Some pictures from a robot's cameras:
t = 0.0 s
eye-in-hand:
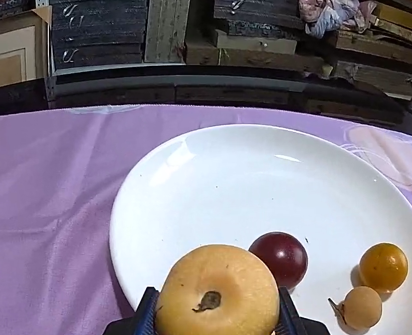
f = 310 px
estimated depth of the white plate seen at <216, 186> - 28 cm
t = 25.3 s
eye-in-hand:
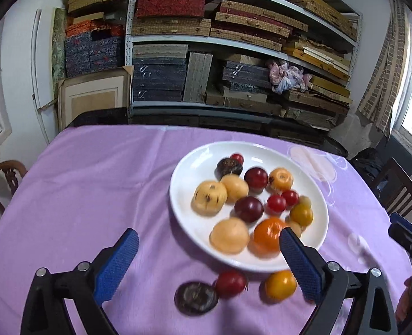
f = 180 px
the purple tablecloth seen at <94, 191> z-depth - 26 cm
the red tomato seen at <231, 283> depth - 16 cm
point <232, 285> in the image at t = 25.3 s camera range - 15 cm
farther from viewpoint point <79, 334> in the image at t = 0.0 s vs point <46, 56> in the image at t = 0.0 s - Point <46, 56> in the image at t = 0.0 s
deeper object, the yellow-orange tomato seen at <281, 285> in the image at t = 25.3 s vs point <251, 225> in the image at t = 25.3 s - Point <251, 225> in the image at t = 25.3 s
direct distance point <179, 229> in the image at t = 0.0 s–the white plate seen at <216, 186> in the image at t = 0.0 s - 6 cm
